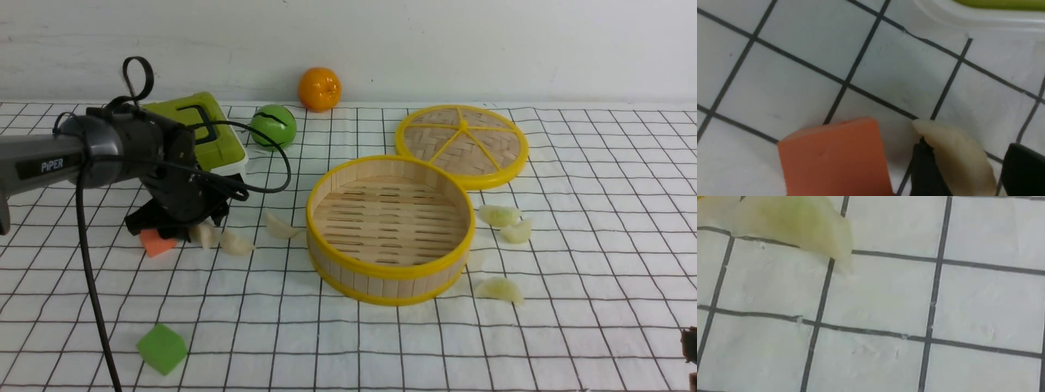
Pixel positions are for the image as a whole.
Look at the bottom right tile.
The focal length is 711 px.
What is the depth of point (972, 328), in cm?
31.6
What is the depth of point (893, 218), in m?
0.346
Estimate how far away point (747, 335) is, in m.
0.323
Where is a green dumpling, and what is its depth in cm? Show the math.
Pixel: (797, 220)
Endpoints: (739, 201), (853, 238)
Span in the image = √((853 - 739)² + (238 - 201)²) = 120 px
Actual span ≈ 6.1 cm
Depth = focal length × actual span / span in the image = 711 × 6.1 / 120 = 36.1 cm
